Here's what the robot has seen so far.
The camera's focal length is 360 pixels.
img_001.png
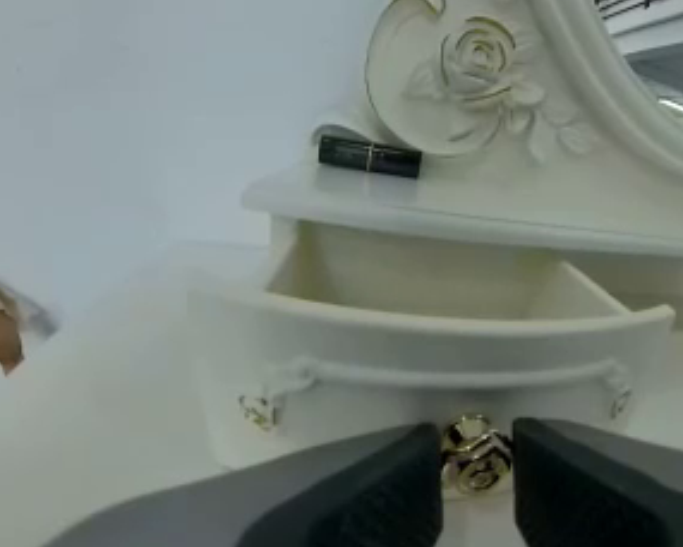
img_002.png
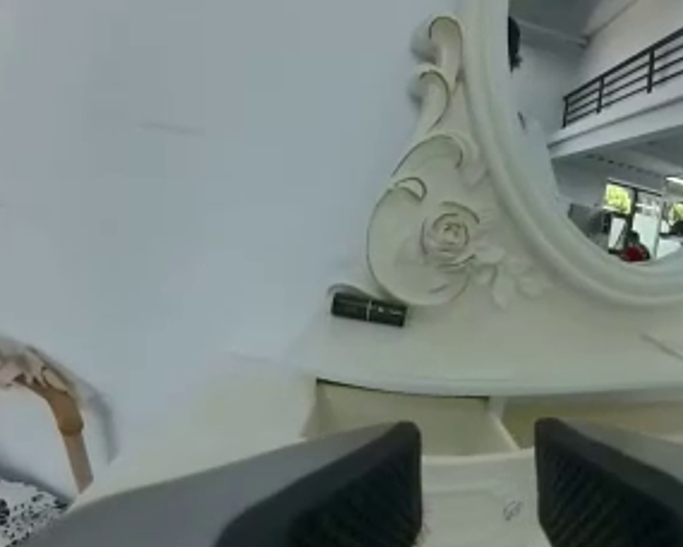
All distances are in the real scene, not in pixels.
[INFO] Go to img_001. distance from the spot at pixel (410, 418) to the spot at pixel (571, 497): 5.2 cm.
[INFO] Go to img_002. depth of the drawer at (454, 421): 27.8 cm.
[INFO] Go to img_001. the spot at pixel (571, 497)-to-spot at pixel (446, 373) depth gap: 3.9 cm.
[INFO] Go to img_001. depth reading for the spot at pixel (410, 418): 10.7 cm.
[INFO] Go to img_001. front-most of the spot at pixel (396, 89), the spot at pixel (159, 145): The spot at pixel (396, 89).
